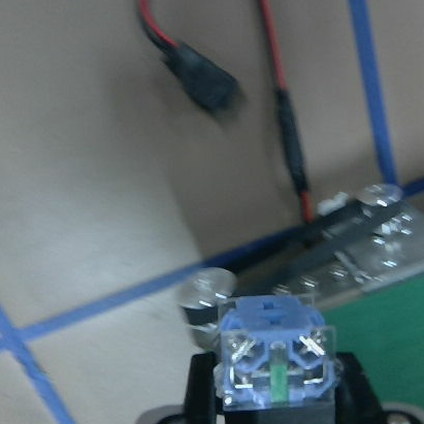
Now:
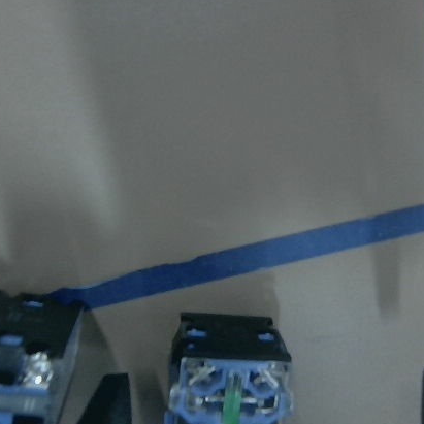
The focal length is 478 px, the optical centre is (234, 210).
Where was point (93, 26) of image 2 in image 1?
out of view
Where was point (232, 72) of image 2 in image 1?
out of view
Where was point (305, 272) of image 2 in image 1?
out of view
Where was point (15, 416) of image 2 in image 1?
out of view
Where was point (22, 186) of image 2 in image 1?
out of view
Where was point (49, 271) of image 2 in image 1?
out of view
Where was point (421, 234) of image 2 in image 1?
out of view
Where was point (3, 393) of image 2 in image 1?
out of view
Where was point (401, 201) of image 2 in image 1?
out of view
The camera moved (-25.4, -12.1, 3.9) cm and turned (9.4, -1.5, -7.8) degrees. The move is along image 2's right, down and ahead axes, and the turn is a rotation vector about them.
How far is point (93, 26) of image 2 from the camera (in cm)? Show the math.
Match in image 1: out of view, so can't triangulate
Depth ~ 14.0 cm
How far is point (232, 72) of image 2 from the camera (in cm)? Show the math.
Match in image 1: out of view, so can't triangulate
Depth ~ 14.8 cm
